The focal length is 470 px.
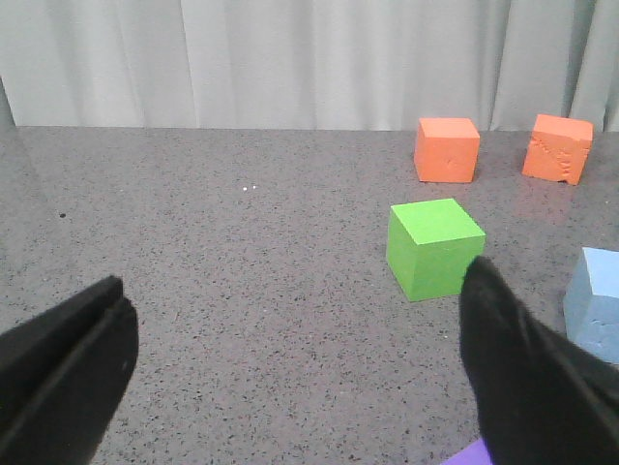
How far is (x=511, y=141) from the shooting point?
0.67 metres

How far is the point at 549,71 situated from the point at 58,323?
0.72m

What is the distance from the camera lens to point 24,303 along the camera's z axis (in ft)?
1.36

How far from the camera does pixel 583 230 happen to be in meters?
0.49

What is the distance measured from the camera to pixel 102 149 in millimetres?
671

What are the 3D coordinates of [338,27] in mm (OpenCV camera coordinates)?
(38, -250, 652)

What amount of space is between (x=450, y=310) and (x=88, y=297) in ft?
1.18

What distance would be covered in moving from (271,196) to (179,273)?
0.16 metres

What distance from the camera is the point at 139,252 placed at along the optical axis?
472mm

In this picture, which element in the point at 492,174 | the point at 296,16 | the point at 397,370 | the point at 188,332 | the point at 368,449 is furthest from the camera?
the point at 296,16

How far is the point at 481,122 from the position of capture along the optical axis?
27.69 inches

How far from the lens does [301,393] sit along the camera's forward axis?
33.4cm

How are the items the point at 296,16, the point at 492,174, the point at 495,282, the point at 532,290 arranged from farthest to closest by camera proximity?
the point at 296,16, the point at 492,174, the point at 532,290, the point at 495,282

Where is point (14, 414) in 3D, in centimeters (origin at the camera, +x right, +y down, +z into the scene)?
(-3.9, 2.7, 6.3)

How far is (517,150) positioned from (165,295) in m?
0.50

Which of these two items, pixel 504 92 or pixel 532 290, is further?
pixel 504 92

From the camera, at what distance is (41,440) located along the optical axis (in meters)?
0.07

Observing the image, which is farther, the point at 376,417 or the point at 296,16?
the point at 296,16

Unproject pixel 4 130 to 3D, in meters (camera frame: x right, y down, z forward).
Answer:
(-0.469, -0.124, 0.733)

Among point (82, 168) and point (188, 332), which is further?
point (82, 168)

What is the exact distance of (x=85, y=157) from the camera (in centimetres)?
65.2

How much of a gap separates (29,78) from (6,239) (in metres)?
0.33

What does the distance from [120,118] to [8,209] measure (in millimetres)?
243
